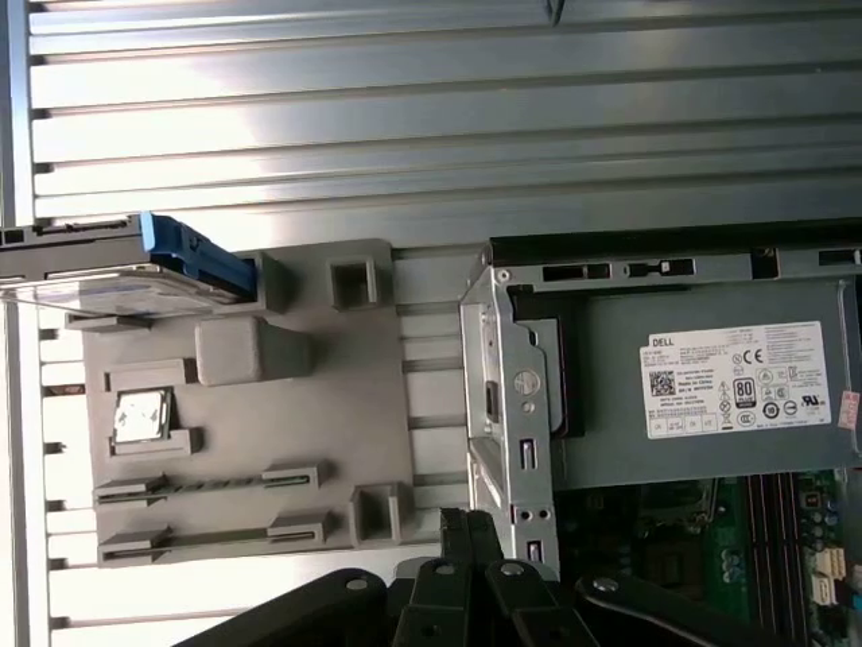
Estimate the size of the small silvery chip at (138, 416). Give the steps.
Actual size ~ 3.5 cm
Endpoints: (115, 416), (167, 416)
Size in the image = 167 - 115 = 52 px
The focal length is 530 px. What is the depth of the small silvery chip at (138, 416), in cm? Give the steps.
Depth = focal length * actual size / size in the image = 530 * 3.5 / 52 = 35.7 cm
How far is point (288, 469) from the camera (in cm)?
34.2
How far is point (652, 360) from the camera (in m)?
0.22
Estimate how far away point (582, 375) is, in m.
0.22
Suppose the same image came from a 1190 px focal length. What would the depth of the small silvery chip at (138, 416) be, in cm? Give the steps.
Depth = focal length * actual size / size in the image = 1190 * 3.5 / 52 = 80.1 cm
